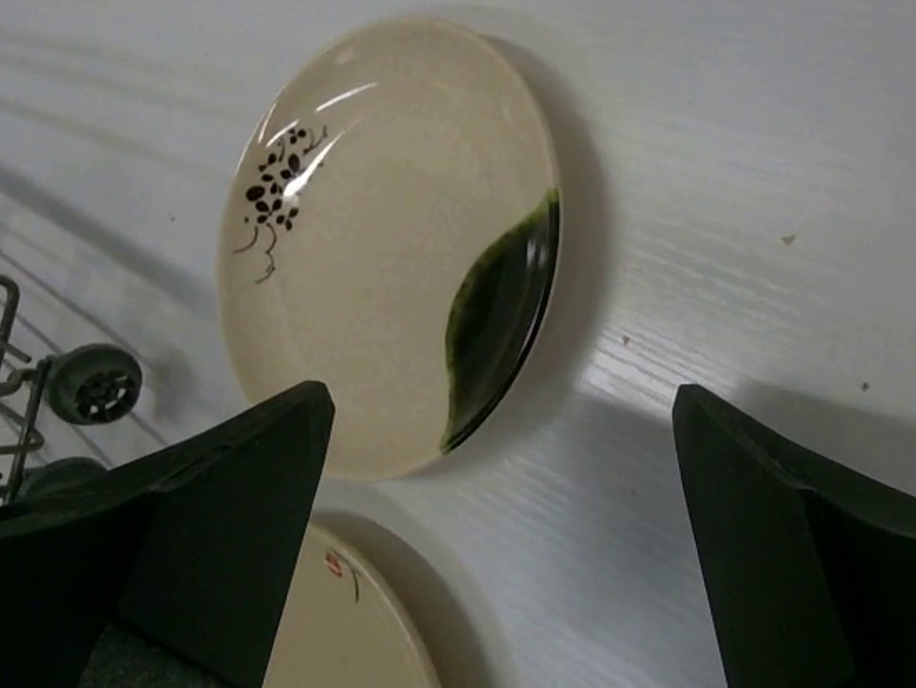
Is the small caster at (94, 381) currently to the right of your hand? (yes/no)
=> No.
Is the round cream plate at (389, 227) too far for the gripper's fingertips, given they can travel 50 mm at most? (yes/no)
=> Yes.
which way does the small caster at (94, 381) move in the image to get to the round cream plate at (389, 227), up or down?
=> up
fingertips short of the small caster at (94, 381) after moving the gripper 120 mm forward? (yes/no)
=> No.
